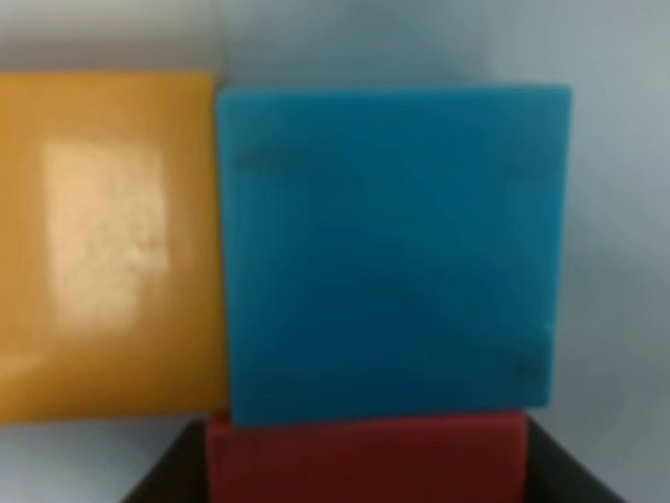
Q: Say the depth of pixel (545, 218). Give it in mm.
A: 93 mm
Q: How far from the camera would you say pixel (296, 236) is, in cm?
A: 9.0 cm
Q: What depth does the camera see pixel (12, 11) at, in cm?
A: 11.6 cm
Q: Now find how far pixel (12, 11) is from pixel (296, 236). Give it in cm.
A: 6.3 cm
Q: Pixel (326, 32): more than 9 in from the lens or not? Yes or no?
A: no
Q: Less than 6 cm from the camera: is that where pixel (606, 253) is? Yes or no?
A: no
